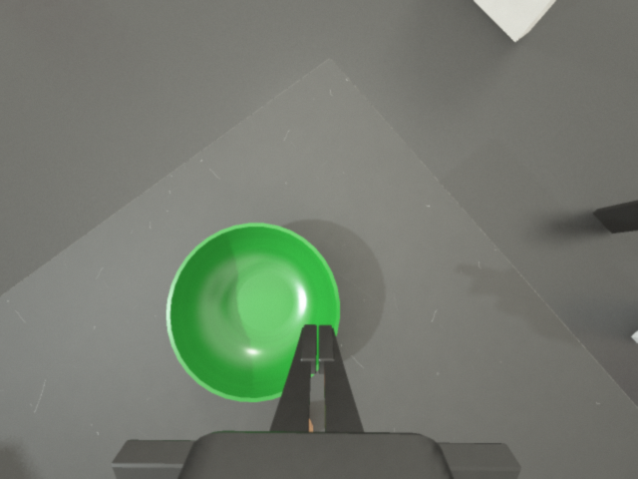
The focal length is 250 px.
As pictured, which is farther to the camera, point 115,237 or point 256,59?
point 256,59

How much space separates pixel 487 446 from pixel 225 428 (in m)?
0.26

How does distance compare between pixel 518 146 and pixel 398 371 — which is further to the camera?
pixel 518 146

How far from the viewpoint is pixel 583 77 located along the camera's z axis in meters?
1.16

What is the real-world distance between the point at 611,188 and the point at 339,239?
153.8cm

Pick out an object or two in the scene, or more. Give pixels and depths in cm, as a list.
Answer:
- bowl (248, 308): 25.1 cm

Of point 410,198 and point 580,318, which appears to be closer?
point 410,198

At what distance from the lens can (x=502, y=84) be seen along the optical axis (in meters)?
1.16

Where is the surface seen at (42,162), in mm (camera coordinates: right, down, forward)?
(-1285, -359, 1152)

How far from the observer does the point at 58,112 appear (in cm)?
118.1

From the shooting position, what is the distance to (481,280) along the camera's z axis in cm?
25.5

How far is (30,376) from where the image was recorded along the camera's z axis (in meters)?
0.25

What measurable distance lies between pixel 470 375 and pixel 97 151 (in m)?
1.59

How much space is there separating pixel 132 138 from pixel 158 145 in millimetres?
130

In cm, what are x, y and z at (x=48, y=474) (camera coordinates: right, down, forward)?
(-26.1, 22.6, 23.9)

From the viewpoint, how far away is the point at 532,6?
105.6 cm

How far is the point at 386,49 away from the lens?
3.919 ft

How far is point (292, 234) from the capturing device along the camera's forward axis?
0.700 feet
